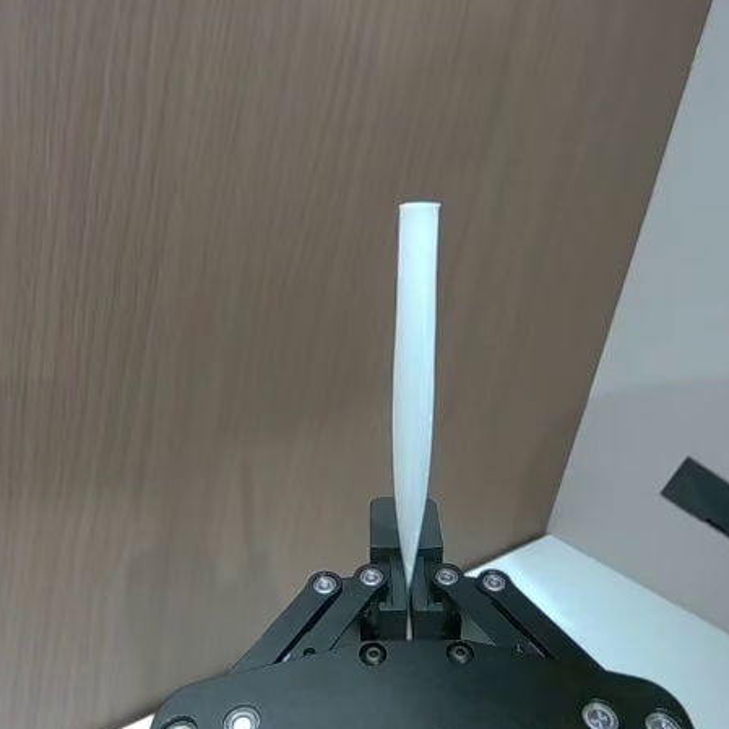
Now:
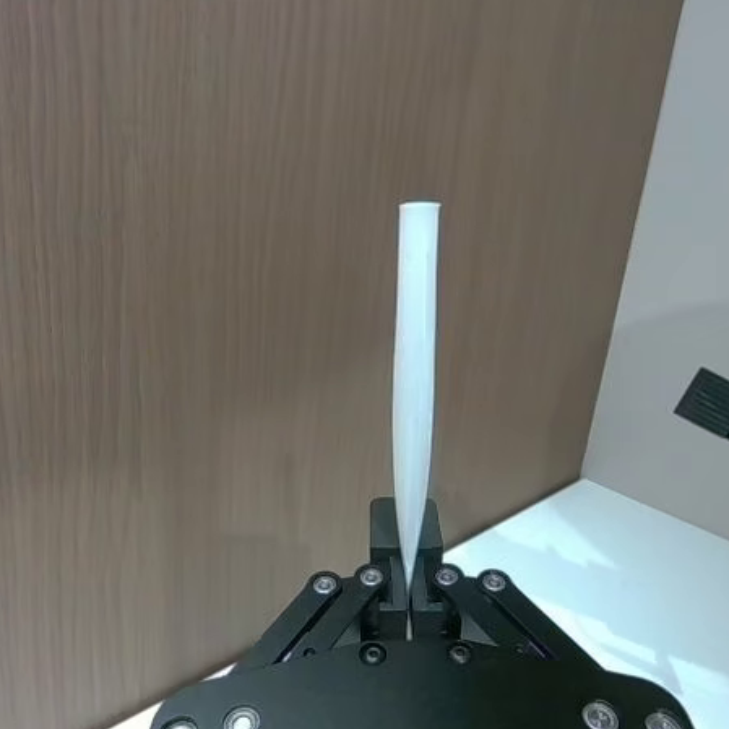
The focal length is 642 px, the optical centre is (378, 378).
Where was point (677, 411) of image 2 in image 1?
[663, 493]
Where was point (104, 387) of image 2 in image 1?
[121, 411]
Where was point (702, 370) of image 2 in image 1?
[688, 460]
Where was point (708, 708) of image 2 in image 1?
out of view
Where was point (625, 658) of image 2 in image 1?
hidden
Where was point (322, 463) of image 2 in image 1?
[310, 500]
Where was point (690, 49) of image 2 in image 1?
[683, 145]
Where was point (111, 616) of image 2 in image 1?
[94, 634]
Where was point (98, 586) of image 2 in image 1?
[86, 604]
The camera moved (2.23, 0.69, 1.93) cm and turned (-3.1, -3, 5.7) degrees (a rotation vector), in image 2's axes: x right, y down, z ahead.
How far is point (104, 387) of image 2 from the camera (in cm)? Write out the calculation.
In image 1: (121, 411)
Lens distortion: small
With the camera's turn undone = (121, 411) rotated by (3.1, 3, -5.7) degrees = (162, 399)
Shift in x = 162 − 104 = 58 px
Pixels from centre = 162 − 378 = -216 px
Depth = (focal length × move right − pixels from centre × move ahead) / shift = (642 × 2.23 − (-216) × 1.93) / 58 = (1431.66 − (-416.88)) / 58 = 1848.54 / 58 = 31.9 cm
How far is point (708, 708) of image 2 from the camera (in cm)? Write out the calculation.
In image 1: out of view, so can't triangulate
Depth ≈ 45.6 cm
